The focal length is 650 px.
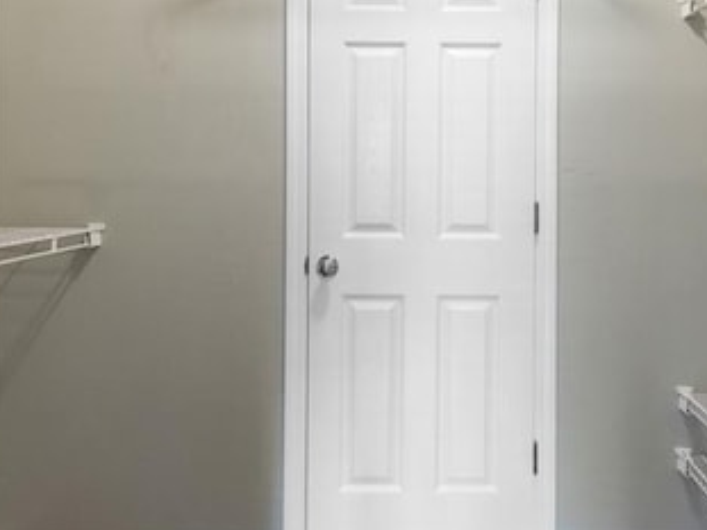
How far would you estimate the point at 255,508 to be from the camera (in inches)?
83.6

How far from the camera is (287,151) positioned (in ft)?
6.48

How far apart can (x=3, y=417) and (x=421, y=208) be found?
1.40 meters

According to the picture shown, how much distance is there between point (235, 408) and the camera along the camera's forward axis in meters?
2.09

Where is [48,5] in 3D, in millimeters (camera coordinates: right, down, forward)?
(-904, -786, 2001)

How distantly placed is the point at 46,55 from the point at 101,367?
950mm

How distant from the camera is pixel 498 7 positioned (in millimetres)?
1856

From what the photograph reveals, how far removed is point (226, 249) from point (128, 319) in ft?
1.18

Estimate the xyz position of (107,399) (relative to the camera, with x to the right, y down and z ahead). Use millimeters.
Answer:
(-722, 387, 2132)

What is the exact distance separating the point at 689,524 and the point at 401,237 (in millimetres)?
1245

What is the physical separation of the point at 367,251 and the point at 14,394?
1.14 metres

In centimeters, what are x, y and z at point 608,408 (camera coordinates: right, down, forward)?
(78, 43, 198)

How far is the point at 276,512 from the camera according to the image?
2.12 metres

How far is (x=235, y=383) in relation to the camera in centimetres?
208

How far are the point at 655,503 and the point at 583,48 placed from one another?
140 centimetres

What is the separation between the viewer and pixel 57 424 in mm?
2157

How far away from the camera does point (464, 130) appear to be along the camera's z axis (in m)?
1.92

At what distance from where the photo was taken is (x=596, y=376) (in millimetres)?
1967
